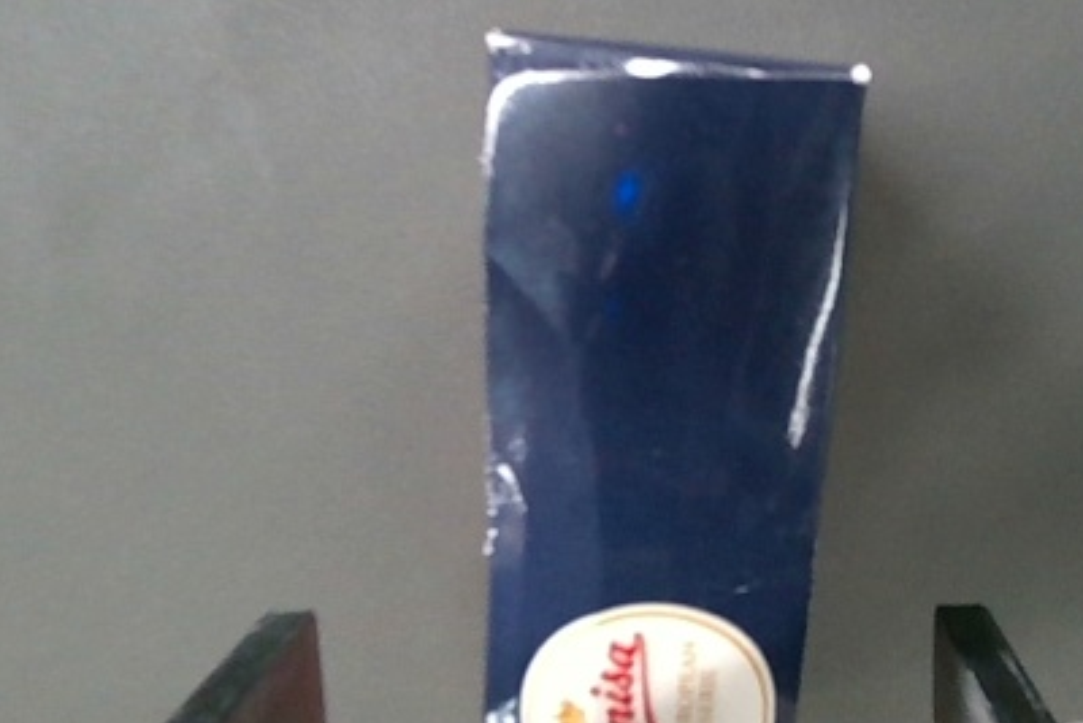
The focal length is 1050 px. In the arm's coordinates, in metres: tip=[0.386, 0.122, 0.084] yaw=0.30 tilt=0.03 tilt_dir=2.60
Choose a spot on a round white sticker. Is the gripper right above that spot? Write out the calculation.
Round white sticker: at (648, 702)
Spot straight below the gripper: (617, 607)
Gap right in the image: about 0.008 m
Gap up in the image: about 0.010 m, ignoring height (the point only appears below the landing spot because of the viewpoint)
Image right, in the arm's axes = (cos(yaw), sin(yaw)) = (cos(0.30), sin(0.30)) = (0.955, 0.296)
Image up, in the arm's axes = (-sin(yaw), cos(yaw)) = (-0.296, 0.955)
Move = gap right * image right + gap up * image up = 0.008 * (0.955, 0.296) + 0.010 * (-0.296, 0.955) = (0.005, 0.012) m
Goal = tip + move = (0.386, 0.122) + (0.005, 0.012) = (0.391, 0.134) m
Distance to move = sqrt(0.005^2 + 0.012^2) = 0.013 m
Lined up (within 0.02 m)? 0.013 < 0.02, so yes
